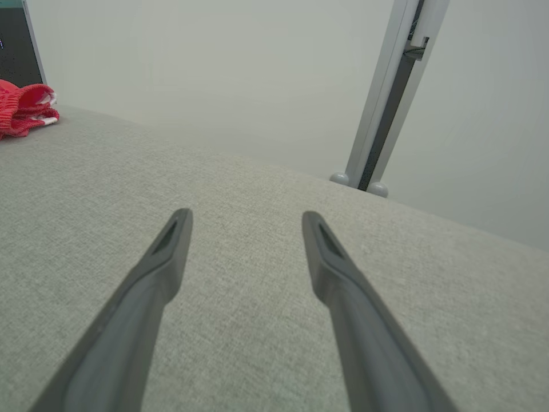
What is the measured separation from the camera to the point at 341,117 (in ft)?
1.784

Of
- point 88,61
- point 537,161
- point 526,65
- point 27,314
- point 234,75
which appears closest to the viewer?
point 27,314

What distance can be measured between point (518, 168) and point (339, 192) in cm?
38.0

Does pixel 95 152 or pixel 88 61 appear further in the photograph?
pixel 88 61

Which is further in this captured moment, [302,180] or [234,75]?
[234,75]

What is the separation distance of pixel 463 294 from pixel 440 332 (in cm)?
4.4

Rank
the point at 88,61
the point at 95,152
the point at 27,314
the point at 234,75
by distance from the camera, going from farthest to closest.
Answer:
1. the point at 88,61
2. the point at 234,75
3. the point at 95,152
4. the point at 27,314

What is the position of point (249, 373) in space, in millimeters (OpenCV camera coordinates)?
(-11, 74, 123)

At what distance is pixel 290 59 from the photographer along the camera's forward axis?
52.8 cm

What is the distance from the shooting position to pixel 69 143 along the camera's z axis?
0.296m

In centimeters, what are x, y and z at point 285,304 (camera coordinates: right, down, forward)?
(0.6, 5.4, 15.6)

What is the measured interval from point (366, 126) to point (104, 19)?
0.682 meters

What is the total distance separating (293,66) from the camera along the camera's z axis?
531 millimetres

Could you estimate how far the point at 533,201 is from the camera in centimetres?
48.4

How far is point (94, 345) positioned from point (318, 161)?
1.892 feet

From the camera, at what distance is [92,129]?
13.45 inches

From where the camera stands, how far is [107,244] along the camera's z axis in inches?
6.79

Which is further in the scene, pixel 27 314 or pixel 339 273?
pixel 27 314

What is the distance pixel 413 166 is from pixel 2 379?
593 millimetres

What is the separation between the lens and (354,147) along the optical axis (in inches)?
22.17

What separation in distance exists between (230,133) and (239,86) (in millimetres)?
108

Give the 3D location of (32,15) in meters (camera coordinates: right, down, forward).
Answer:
(-0.712, -0.564, 0.728)

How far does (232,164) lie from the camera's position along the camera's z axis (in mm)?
307
